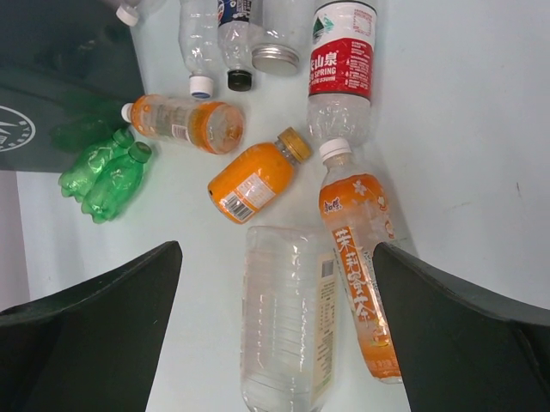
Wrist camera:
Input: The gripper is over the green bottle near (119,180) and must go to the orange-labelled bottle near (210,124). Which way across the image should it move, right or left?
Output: Right.
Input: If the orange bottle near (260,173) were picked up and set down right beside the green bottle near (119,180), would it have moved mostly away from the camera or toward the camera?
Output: Away from the camera.
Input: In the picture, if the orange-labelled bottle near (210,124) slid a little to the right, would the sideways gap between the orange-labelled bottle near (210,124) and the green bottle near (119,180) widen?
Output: Yes.
